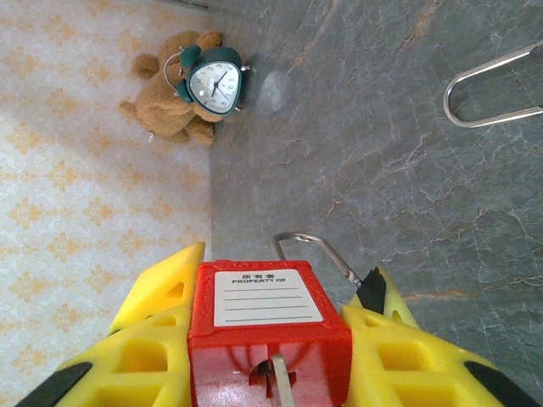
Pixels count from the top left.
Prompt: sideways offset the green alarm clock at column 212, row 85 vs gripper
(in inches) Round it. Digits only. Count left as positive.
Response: +4

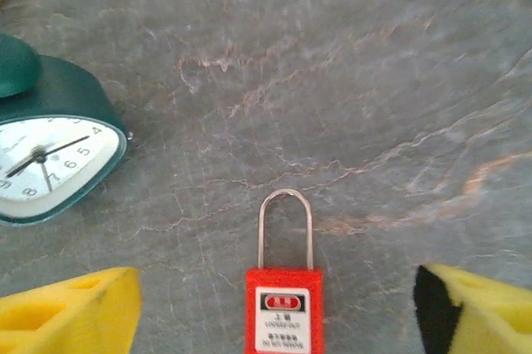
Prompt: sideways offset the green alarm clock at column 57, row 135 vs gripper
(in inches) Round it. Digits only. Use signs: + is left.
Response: +5

